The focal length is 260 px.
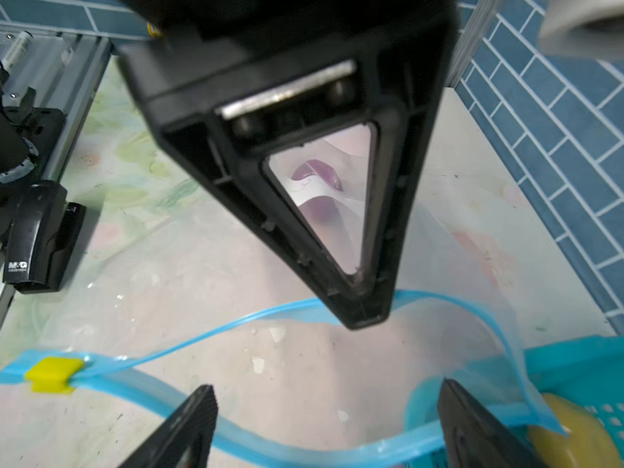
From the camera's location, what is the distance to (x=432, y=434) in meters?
0.151

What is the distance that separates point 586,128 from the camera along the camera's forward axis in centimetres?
39.8

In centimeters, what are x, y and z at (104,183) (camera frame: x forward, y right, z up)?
(35.1, -26.2, 5.9)

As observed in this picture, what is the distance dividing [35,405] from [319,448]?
0.802ft

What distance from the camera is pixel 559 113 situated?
43.5cm

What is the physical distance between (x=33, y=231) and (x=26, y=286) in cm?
5.0

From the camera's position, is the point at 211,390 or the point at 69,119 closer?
the point at 211,390

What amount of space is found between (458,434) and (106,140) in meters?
0.488

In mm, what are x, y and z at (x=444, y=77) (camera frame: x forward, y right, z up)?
(50, 25, 27)

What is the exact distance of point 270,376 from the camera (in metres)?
0.260

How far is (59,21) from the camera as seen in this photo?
1.599ft

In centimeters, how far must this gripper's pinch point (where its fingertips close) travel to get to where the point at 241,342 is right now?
20.3

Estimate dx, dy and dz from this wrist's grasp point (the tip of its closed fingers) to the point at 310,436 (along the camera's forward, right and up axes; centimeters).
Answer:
(14.6, -0.4, -12.2)

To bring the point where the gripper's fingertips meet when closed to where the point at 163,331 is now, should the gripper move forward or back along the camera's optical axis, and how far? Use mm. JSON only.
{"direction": "forward", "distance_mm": 177}

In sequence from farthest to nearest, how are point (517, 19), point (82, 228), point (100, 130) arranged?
point (517, 19)
point (100, 130)
point (82, 228)

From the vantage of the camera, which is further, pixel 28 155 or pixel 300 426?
pixel 28 155

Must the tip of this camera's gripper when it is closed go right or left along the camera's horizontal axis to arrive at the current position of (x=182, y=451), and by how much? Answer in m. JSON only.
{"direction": "left", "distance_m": 0.039}

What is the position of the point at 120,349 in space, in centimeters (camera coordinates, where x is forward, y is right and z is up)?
(25.6, -18.2, -10.4)

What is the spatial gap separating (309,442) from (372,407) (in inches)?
2.71

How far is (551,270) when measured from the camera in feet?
1.255

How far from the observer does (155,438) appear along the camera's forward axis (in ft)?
0.225

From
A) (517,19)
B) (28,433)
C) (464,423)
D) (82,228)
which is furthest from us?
(517,19)

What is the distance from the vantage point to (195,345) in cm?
26.6

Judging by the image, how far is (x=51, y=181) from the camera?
0.953 feet

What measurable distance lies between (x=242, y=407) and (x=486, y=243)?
38.8 cm

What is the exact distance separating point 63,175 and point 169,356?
265 millimetres

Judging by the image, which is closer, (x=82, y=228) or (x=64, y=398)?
(x=64, y=398)
